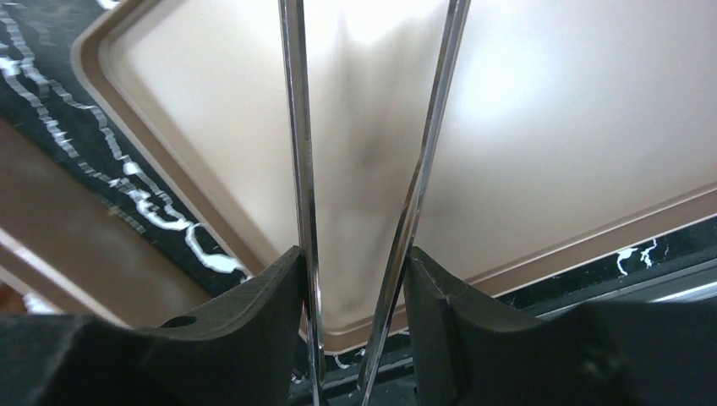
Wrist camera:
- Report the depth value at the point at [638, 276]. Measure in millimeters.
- 194 millimeters
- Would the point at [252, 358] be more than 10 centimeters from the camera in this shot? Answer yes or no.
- No
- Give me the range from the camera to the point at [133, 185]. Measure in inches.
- 7.7 inches
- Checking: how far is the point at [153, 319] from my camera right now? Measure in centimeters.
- 19.0 centimeters
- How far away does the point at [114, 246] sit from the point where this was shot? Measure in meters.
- 0.195 meters
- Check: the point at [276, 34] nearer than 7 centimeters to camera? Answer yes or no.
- No
